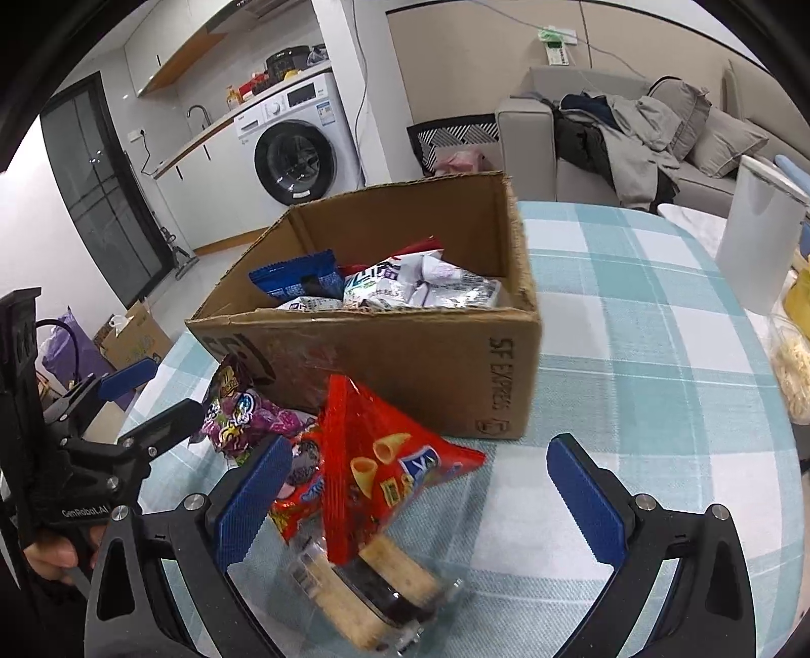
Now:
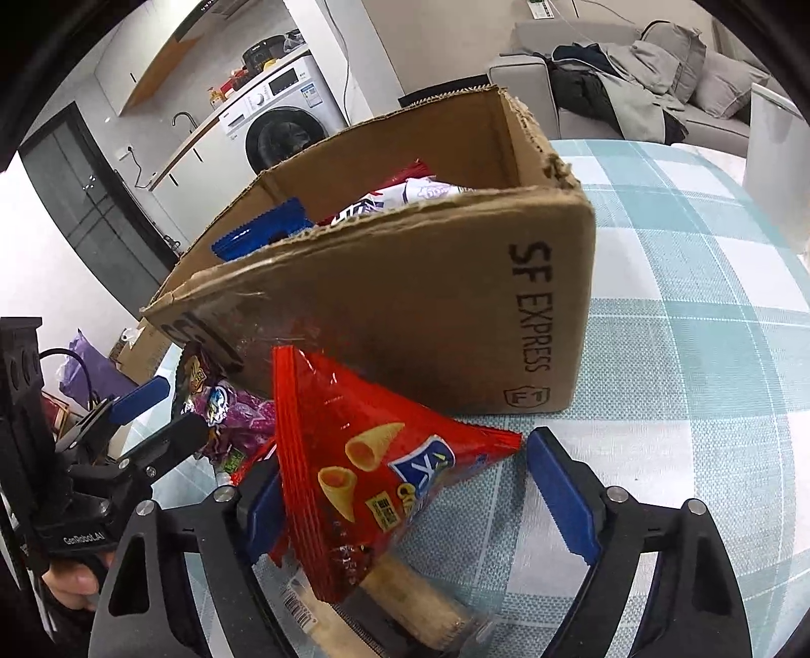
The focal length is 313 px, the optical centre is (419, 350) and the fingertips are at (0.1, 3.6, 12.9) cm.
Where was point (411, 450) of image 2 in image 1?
[413, 453]
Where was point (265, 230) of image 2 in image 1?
[298, 269]
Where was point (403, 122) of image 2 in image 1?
[420, 191]
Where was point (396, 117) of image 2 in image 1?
[415, 186]
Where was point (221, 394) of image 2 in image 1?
[249, 399]
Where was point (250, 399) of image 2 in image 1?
[272, 406]
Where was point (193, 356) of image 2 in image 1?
[227, 366]
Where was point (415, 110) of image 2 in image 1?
[431, 183]
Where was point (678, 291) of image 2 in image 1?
[626, 352]
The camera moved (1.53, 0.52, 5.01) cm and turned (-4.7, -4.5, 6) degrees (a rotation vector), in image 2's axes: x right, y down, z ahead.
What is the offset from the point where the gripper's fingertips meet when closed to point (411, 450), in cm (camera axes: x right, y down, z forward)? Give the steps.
Match in image 1: (413, 453)
Lens distortion: small
Corrected for the turn = (413, 453) rotated by (4.7, 4.5, -6) degrees = (447, 424)
Shift in x = 447 − 411 = 36 px
Pixels from centre = 447 − 419 = 28 px
Depth = (focal length × move right − pixels from centre × move ahead) ÷ shift = (313 × 1.53 − 28 × 5.01) ÷ 36 = (478.89 − 140.28) ÷ 36 = 338.61 ÷ 36 = 9.4 cm
Right of the camera = (x − centre x) × depth ÷ focal length = (411 − 419) × 9.4 ÷ 313 = -0.2 cm
Down from the camera = (y − centre y) × depth ÷ focal length = (450 − 350) × 9.4 ÷ 313 = 3.0 cm
From the fingertips = (right, down, depth) − fingertips = (-0.2, 3.0, 9.4) − (0.1, 3.6, 12.9) = (-0.3, -0.6, -3.5) cm
Between the fingers? maybe
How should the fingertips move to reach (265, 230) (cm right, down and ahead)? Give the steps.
Match in image 1: (298, 269)
Lens distortion: too large to triangulate
Estimated depth ≈ 15.4 cm
Right of the camera ≈ -8.9 cm
Down from the camera ≈ -6.9 cm
From the fingertips = (right, down, depth) − fingertips = (-8.9, -6.9, 15.4) − (0.1, 3.6, 12.9) = (-9.0, -10.5, 2.5) cm
Between the fingers? no
